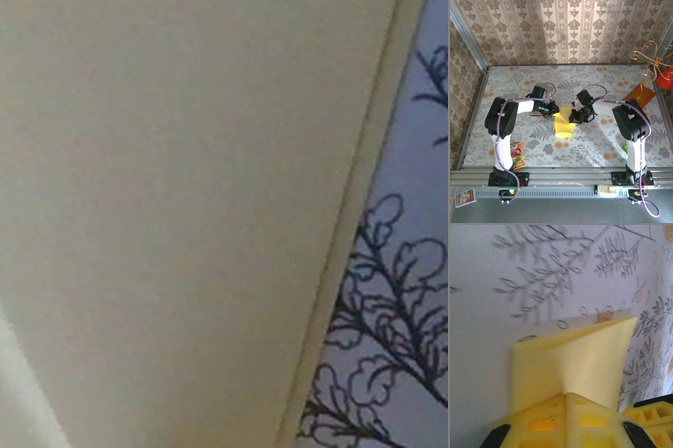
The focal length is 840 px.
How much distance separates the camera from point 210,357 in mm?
79

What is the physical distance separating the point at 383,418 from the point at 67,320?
0.115 feet

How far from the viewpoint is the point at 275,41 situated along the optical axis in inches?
2.57

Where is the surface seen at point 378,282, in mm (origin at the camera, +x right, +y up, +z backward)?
(12, -5, -67)

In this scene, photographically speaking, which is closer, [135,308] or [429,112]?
[429,112]

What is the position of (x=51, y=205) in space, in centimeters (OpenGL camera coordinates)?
(-1.8, 0.2, -8.4)

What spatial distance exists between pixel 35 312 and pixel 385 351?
0.132 feet

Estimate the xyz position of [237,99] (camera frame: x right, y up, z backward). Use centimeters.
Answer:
(0.1, 1.0, -6.9)

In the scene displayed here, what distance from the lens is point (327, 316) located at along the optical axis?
0.232 ft

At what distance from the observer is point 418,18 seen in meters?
0.059

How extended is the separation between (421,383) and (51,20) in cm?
4.6

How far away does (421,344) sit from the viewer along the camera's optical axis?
67 mm

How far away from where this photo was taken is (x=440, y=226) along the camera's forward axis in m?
0.063

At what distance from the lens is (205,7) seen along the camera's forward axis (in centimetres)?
6.8

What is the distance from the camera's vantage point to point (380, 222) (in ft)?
0.215

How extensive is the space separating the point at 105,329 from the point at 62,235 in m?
0.011

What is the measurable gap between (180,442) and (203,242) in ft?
0.076

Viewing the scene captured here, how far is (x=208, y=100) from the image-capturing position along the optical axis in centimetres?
7.0

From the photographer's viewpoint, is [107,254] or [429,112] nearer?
[429,112]

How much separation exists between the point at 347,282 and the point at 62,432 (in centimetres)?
4.3
